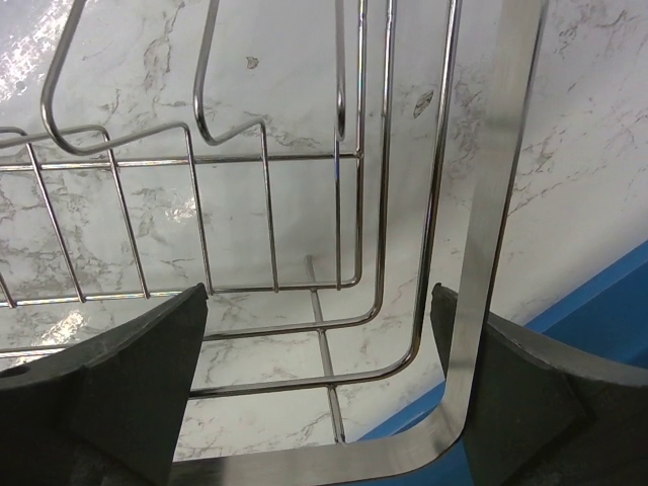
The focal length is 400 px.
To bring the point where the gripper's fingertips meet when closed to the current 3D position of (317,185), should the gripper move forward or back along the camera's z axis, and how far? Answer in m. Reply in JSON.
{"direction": "forward", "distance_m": 0.049}

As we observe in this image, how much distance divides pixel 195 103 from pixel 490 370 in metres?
0.156

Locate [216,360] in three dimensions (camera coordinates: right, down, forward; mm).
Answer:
(-62, 69, 232)

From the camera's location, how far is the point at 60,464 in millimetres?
68

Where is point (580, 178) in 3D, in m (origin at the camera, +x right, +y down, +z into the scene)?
(0.140, -0.035, 0.213)

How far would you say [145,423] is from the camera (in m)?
0.099

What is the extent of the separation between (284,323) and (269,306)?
14mm

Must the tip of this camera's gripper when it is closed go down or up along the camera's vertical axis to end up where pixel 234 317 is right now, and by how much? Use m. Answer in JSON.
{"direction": "down", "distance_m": 0.020}

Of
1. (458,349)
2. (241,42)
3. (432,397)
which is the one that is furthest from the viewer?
(432,397)

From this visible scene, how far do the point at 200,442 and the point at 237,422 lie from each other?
2.9cm

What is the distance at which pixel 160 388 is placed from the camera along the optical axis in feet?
0.354

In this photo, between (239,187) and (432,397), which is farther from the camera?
(432,397)

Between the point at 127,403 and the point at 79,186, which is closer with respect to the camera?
the point at 127,403

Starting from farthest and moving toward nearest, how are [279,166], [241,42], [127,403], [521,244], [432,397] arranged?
[432,397] > [521,244] > [279,166] > [241,42] > [127,403]

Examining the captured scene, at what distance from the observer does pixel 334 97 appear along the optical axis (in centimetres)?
18.2

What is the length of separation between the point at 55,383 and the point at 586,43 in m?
0.239

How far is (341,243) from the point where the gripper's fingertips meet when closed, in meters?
0.067

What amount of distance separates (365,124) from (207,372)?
0.547ft

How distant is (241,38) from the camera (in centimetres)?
16.8

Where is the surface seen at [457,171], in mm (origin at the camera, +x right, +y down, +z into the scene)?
(69, -37, 203)

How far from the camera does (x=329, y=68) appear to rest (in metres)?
0.177

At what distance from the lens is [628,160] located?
0.212m

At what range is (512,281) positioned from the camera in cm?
23.5

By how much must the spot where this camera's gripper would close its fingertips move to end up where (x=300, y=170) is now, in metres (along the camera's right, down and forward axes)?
(-0.009, -0.057, 0.045)

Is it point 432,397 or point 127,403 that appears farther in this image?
point 432,397

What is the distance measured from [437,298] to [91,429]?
109 mm

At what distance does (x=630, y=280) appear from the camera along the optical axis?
0.754 feet
